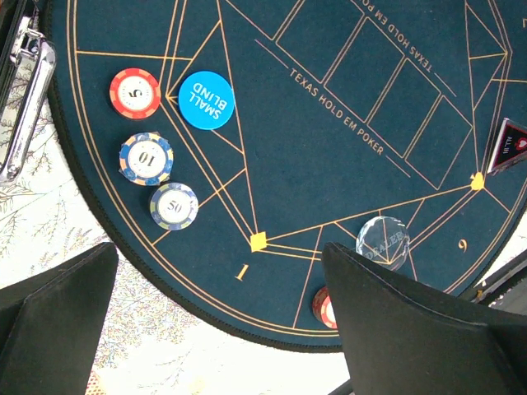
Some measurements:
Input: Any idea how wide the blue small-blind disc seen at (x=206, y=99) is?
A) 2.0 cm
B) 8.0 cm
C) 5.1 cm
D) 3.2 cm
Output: C)
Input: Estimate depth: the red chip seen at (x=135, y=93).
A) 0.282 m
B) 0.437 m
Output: A)
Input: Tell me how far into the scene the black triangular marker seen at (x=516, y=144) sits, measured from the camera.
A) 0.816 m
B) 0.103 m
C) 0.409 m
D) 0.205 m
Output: C)
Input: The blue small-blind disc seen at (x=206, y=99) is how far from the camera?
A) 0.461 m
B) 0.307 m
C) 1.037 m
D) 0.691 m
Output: B)
